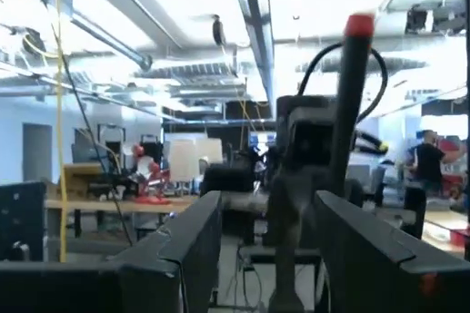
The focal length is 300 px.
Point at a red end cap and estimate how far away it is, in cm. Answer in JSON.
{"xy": [359, 27], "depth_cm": 15.2}
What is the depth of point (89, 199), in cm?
224.7
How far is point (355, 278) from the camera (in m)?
0.08
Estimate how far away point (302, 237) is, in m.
0.22
